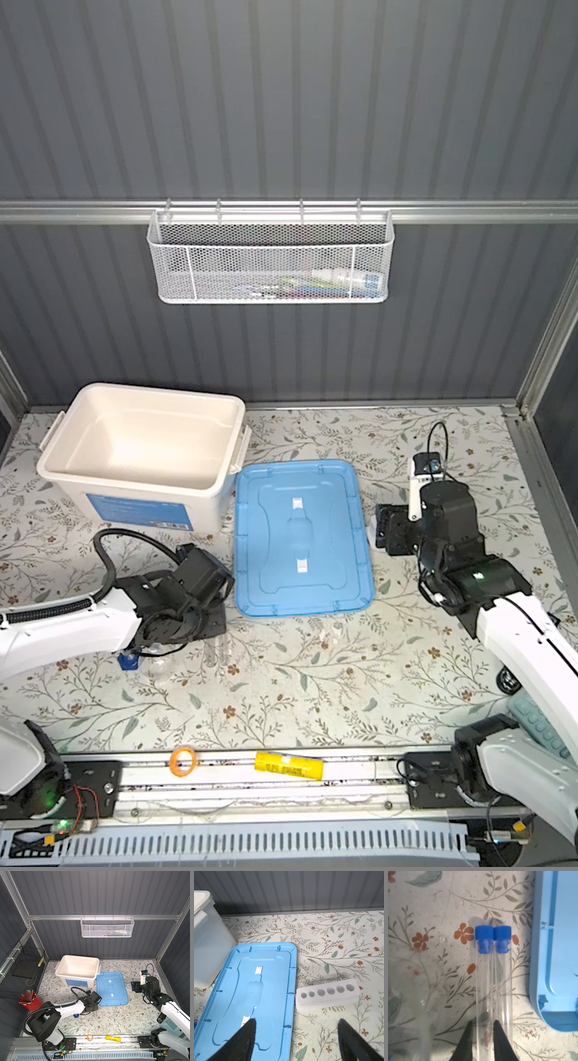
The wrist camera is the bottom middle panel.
<question>Which way is the white rack located at (328, 994) from the fingertips, left or right, and how far? I need it in cm. Round it. Spell it out.</question>
<answer>Right by seven centimetres</answer>
<question>Determine the axial distance between the fingertips and the white rack located at (328, 994). I need it in cm. Round it. Spell it out.</question>
<answer>Twelve centimetres</answer>
